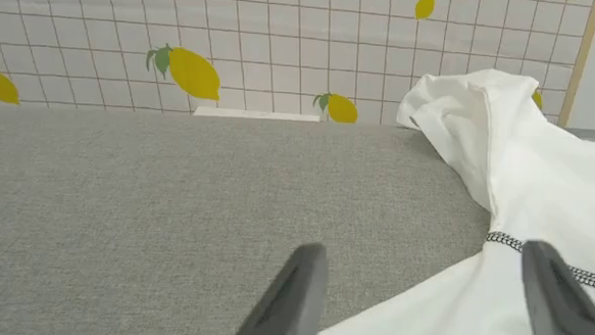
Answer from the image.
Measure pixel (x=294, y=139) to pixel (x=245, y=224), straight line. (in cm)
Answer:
about 12.3 cm
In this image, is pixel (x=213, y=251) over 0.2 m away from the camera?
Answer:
yes
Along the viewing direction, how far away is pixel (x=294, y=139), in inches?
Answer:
about 15.5 in
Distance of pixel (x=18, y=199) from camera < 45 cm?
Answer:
yes
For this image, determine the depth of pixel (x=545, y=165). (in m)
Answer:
about 0.307 m
